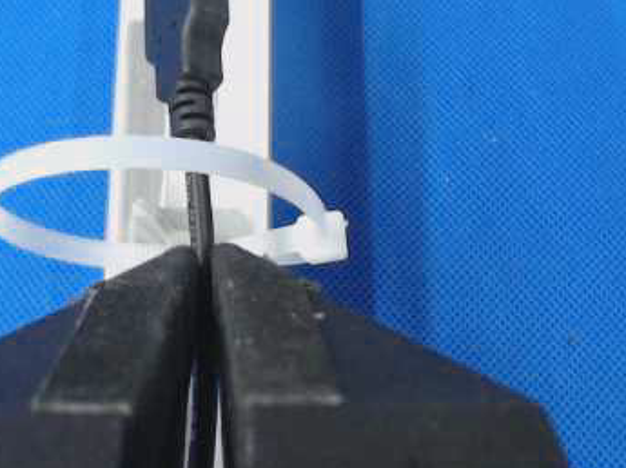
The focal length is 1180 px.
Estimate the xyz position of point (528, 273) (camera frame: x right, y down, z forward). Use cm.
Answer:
(4.3, 0.8, 24.3)

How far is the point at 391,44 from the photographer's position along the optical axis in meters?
0.26

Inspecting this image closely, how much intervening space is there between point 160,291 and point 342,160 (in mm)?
126

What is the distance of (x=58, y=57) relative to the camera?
0.826 ft

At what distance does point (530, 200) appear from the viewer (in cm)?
25.0

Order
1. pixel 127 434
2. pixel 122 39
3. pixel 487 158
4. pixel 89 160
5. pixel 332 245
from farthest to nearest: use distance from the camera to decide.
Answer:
pixel 487 158 > pixel 122 39 > pixel 332 245 > pixel 89 160 > pixel 127 434

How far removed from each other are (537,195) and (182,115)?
11.5 centimetres

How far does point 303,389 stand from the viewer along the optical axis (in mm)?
97

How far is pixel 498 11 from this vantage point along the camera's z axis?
26.8 centimetres

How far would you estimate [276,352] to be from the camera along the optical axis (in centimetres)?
10.7

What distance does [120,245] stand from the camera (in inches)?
7.73

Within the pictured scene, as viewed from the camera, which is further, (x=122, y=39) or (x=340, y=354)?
(x=122, y=39)

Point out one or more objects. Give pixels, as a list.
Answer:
- wire (189,37)

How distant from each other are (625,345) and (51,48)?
0.13m

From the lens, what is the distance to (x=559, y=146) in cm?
25.6

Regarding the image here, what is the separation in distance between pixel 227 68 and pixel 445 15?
0.214 ft

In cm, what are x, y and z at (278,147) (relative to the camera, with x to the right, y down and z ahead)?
(-0.7, -1.8, 24.8)

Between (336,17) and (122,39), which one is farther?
(336,17)
